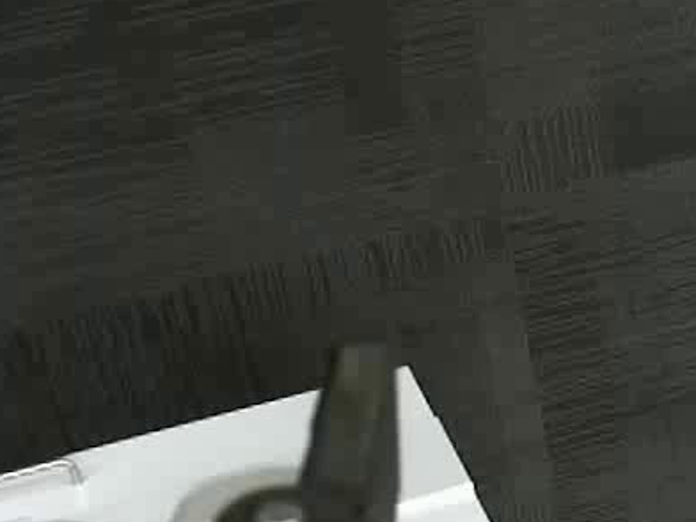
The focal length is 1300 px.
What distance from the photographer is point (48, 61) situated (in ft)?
4.50

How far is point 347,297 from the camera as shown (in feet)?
4.92

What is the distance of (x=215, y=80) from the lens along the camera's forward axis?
55.22 inches

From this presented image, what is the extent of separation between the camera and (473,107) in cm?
145.3

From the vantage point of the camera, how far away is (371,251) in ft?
4.88

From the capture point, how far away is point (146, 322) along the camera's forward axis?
4.835 ft

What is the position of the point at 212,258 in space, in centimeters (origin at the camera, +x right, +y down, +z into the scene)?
(-14.6, -0.3, 146.1)

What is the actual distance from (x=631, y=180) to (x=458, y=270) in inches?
9.05

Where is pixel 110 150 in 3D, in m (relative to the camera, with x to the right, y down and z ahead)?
(-0.244, -0.117, 1.409)

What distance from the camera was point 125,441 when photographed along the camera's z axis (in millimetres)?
1510

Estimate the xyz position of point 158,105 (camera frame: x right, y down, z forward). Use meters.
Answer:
(-0.194, -0.163, 1.402)

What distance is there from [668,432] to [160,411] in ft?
2.04

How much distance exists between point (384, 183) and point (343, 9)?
19.8cm

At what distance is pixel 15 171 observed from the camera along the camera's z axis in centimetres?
140.1

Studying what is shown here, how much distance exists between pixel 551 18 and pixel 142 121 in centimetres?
45.6

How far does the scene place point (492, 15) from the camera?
1425 mm

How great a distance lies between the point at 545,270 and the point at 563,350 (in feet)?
0.35
